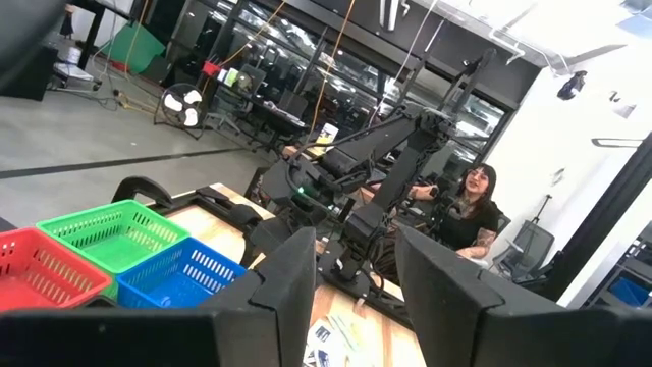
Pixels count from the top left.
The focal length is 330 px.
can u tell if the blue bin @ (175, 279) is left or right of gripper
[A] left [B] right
A
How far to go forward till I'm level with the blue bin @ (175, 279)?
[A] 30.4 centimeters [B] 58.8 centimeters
A
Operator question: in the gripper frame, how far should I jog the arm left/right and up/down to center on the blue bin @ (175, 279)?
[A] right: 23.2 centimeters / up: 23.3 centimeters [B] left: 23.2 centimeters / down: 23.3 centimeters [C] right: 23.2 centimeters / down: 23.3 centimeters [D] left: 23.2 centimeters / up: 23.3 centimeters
B
